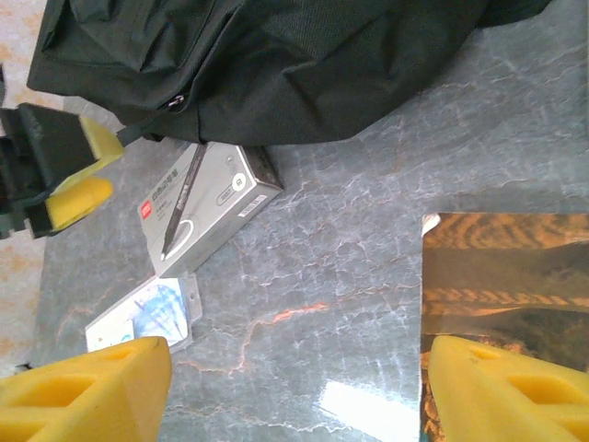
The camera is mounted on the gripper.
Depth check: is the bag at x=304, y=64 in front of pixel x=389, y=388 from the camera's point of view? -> yes
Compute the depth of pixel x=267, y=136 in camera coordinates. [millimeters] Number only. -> 255
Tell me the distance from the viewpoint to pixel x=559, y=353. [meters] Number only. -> 0.171
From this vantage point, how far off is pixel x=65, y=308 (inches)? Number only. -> 21.1
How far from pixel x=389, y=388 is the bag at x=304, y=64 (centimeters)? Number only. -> 20.6
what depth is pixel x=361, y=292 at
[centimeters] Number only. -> 25.2
